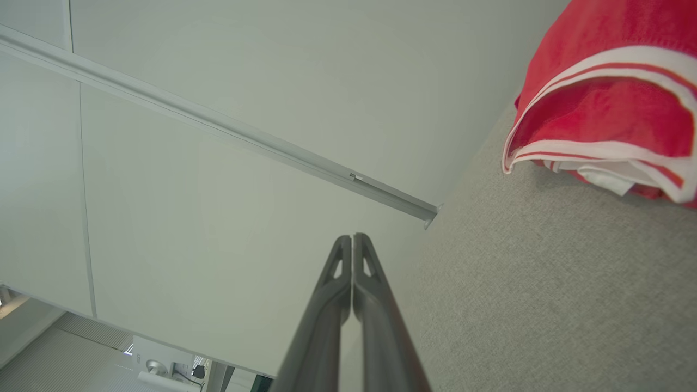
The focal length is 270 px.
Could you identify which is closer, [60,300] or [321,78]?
[321,78]

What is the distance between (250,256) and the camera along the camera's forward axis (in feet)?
2.896

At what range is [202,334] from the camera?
107.0 centimetres

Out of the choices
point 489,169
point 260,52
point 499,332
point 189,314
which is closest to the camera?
point 499,332

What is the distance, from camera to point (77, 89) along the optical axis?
0.647m

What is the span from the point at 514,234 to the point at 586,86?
0.415 ft

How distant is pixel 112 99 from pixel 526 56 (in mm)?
993

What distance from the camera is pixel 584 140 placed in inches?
6.81

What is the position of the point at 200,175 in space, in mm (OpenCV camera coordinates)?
(-415, -120, 761)

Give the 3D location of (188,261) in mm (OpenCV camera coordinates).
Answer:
(-536, 146, 906)

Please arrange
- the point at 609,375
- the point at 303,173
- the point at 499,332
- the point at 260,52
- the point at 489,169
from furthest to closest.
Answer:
the point at 303,173 → the point at 260,52 → the point at 489,169 → the point at 499,332 → the point at 609,375

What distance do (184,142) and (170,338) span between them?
84.9 cm

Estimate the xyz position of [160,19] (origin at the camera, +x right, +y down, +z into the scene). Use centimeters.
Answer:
(-41.8, -44.5, 58.2)

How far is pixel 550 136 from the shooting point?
0.200m

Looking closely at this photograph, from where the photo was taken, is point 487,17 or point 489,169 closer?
point 489,169

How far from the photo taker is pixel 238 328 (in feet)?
3.413

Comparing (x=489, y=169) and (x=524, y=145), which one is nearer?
(x=524, y=145)

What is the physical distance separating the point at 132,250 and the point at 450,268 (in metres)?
1.029

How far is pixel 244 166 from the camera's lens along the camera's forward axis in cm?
74.3

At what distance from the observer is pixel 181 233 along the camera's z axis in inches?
33.73

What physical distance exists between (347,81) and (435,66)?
19.7cm

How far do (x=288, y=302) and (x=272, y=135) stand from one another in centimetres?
58.4

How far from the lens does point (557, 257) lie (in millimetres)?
192
